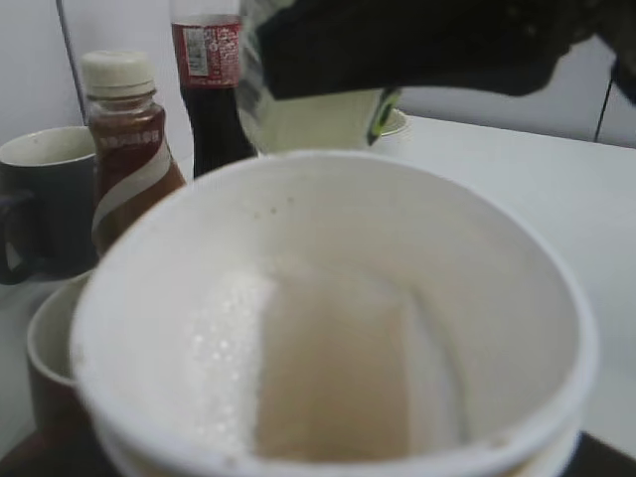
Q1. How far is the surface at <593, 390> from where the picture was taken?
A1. 25.6cm

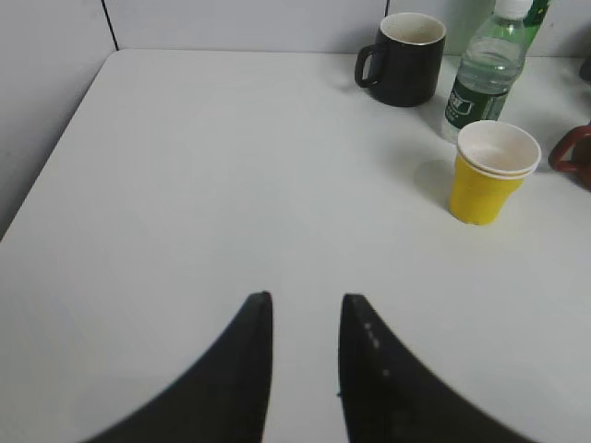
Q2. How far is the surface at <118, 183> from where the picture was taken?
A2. 48.3cm

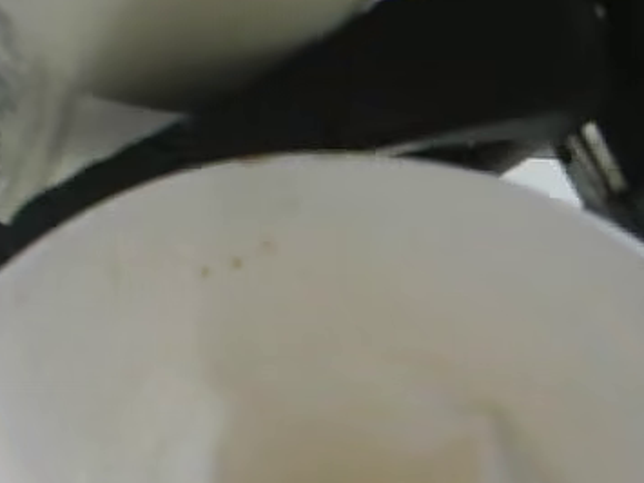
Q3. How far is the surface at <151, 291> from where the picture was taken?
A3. 9.4cm

